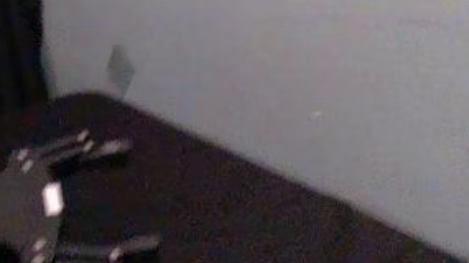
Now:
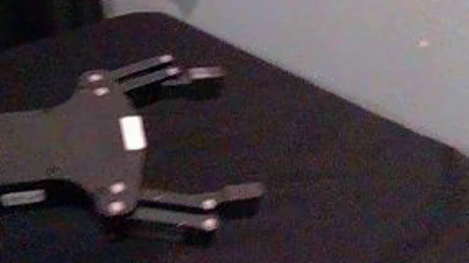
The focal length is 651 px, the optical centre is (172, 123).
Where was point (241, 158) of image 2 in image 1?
[165, 222]
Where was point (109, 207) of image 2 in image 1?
[32, 262]
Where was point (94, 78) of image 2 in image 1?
[22, 154]
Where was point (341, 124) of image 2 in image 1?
[254, 188]
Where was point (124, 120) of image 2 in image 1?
[46, 189]
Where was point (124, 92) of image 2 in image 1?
[46, 166]
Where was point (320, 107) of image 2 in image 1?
[236, 174]
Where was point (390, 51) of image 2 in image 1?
[292, 123]
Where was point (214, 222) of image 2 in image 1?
out of view
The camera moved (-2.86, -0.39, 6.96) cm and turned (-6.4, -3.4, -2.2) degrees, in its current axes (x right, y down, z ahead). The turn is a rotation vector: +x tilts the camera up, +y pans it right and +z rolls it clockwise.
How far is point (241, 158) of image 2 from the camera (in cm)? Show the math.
Same point in image 1: (165, 222)
Lens distortion: small
Corrected for the turn = (165, 222) rotated by (6.4, 3.4, 2.2) degrees = (201, 149)
Disparity in x = 201 - 241 = -40 px
Pixels from centre = 201 - 172 = 29 px
Depth = (focal length * move right - pixels from centre * move ahead) / disparity = (651 * (-2.86) - 29 * 6.96) / (-40) = (-1861.86 - 201.84) / (-40) = -2063.7 / (-40) = 51.6 cm
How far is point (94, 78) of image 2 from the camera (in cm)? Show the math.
Same point in image 1: (22, 154)
Lens distortion: small
Corrected for the turn = (22, 154) rotated by (6.4, 3.4, 2.2) degrees = (62, 76)
Disparity in x = 62 - 94 = -32 px
Pixels from centre = 62 - 172 = -110 px
Depth = (focal length * move right - pixels from centre * move ahead) / disparity = (651 * (-2.86) - (-110) * 6.96) / (-32) = (-1861.86 - (-765.6)) / (-32) = -1096.26 / (-32) = 34.3 cm
